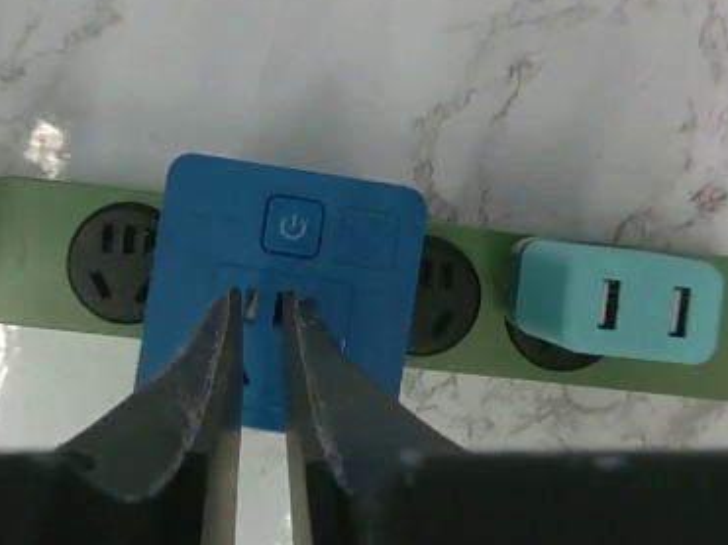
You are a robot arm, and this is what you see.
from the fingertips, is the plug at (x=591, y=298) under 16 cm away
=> Yes
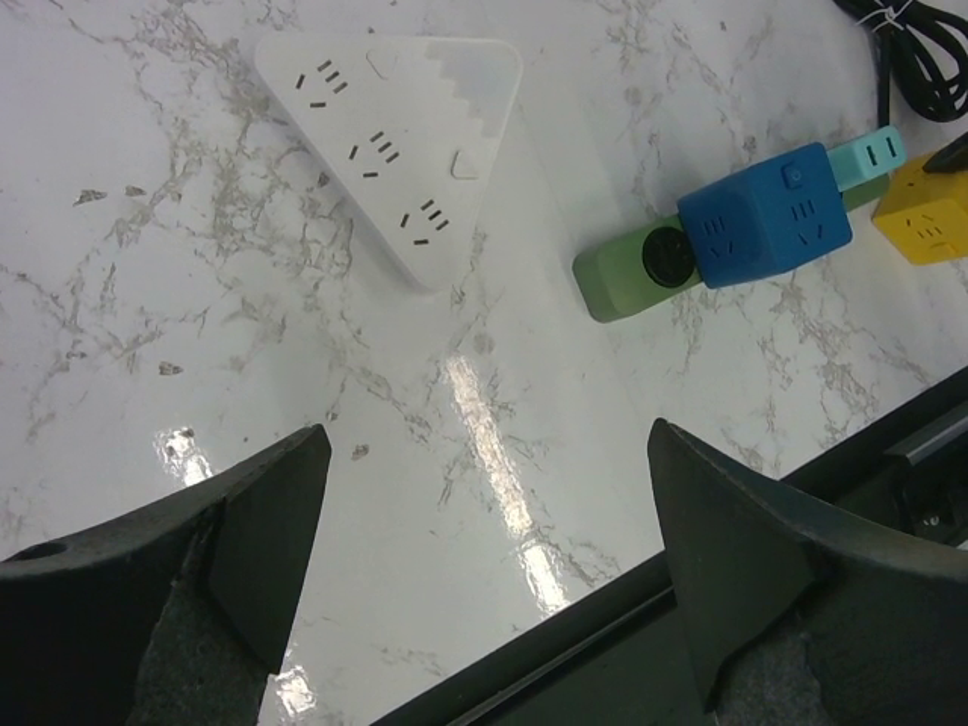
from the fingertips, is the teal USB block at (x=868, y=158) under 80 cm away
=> Yes
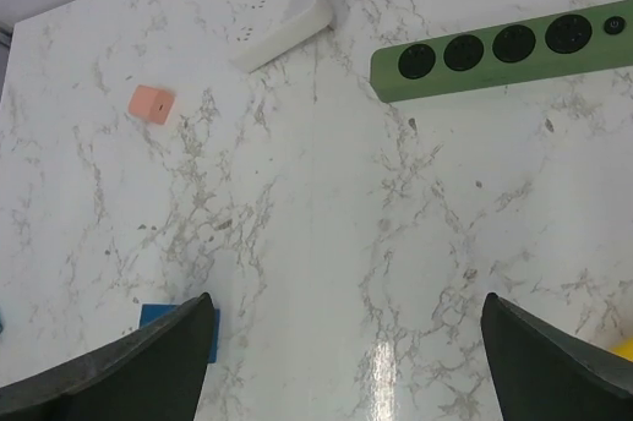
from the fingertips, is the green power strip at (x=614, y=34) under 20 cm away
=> No
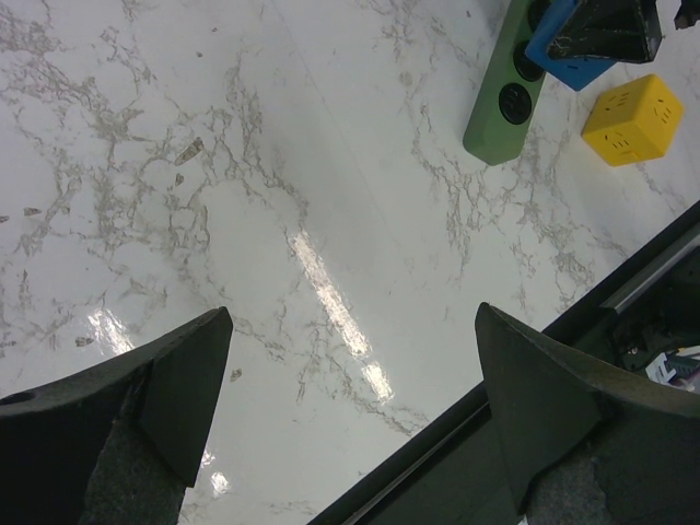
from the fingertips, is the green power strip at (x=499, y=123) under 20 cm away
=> No
